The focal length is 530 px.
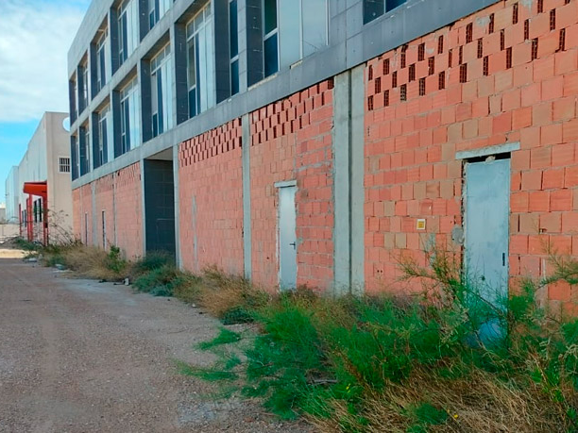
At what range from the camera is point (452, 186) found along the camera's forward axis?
586 centimetres

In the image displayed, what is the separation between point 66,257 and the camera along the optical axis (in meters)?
22.1

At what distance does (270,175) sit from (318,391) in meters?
6.28

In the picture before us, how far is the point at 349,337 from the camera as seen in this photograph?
159 inches

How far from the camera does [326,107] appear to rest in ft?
26.8

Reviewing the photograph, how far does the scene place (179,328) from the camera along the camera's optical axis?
27.5ft

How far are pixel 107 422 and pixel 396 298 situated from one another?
338cm

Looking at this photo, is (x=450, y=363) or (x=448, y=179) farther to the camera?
(x=448, y=179)

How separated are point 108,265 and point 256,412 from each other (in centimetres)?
1346

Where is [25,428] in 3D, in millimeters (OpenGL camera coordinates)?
(-2183, -1763, -4394)

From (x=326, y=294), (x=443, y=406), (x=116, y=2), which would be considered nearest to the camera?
(x=443, y=406)

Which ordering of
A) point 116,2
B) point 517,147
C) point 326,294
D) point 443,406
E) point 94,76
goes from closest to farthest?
point 443,406
point 517,147
point 326,294
point 116,2
point 94,76

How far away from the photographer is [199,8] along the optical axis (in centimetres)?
1375

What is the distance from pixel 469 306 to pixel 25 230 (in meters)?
52.5

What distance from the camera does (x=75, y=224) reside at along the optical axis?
1216 inches

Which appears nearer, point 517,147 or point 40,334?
point 517,147

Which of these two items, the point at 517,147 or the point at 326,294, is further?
the point at 326,294

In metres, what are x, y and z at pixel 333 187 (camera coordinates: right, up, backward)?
(0.68, 0.44, -8.03)

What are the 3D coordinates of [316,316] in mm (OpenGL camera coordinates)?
(279, -1002, -5288)

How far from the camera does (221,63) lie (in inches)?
484

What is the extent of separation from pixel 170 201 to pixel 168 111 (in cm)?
294

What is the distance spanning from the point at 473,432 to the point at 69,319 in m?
7.94

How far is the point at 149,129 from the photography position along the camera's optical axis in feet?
59.8
